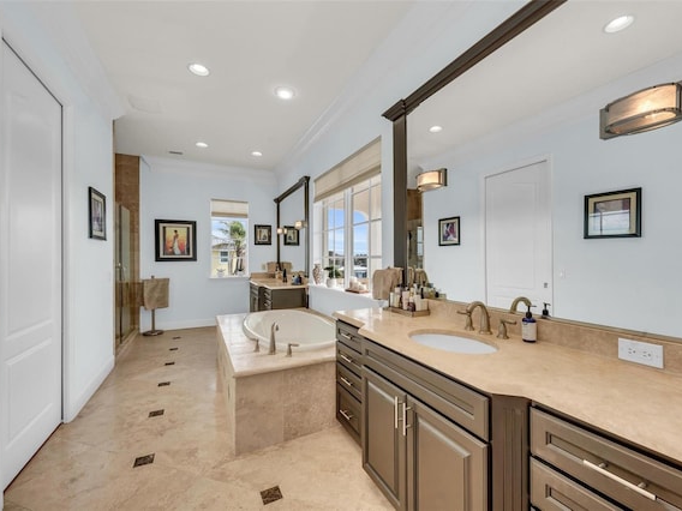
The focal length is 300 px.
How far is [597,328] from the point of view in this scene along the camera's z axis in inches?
43.9

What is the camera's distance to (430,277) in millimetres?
1990

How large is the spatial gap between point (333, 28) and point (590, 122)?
179 centimetres

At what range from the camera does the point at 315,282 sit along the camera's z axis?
13.8 feet

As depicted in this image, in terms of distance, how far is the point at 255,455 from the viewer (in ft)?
6.48

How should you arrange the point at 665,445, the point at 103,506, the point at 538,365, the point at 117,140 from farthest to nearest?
1. the point at 117,140
2. the point at 103,506
3. the point at 538,365
4. the point at 665,445

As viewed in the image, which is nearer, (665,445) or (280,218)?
(665,445)

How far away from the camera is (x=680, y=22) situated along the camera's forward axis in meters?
0.91

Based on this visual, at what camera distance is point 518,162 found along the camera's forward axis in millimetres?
1386

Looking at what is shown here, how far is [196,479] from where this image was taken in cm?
177

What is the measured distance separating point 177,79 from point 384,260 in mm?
2556

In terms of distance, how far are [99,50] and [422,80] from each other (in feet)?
8.42

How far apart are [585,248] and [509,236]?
0.33 meters

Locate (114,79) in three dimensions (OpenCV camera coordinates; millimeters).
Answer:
(-2106, -1644, 2855)

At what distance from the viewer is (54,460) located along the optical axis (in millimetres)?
1965

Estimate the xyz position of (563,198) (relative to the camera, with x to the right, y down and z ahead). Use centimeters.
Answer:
(92, -23, 120)

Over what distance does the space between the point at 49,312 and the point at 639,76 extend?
352 centimetres

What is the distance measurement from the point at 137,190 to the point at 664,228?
237 inches

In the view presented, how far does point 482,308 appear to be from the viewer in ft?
5.04

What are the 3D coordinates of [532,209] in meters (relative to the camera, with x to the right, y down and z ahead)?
(0.87, -0.21, 1.33)

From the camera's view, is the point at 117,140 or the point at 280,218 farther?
the point at 280,218

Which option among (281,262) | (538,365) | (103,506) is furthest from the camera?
(281,262)

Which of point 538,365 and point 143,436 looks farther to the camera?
point 143,436
